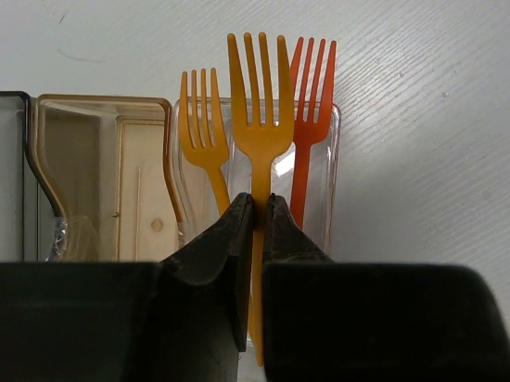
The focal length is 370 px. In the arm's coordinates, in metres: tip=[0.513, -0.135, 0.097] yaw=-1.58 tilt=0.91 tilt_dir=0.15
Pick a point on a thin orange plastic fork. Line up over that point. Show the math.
Thin orange plastic fork: at (310, 132)
Going straight down, the gripper lands at: (291, 191)
Error right in the image ≈ 0.017 m
Error up in the image ≈ 0.031 m
Image right, in the arm's axes = (cos(yaw), sin(yaw)) = (cos(-1.58), sin(-1.58)) = (-0.009, -1.000)
Image up, in the arm's axes = (-sin(yaw), cos(yaw)) = (1.000, -0.009)
Move = error right × image right + error up × image up = 0.017 × (-0.009, -1.000) + 0.031 × (1.000, -0.009) = (0.031, -0.017) m
Goal = tip + move = (0.513, -0.135) + (0.031, -0.017) = (0.544, -0.152) m
Length of the move = √(0.031² + (-0.017)²) = 0.035 m
Lined up before the move (within 0.02 m)? 0.035 ≥ 0.02, so no
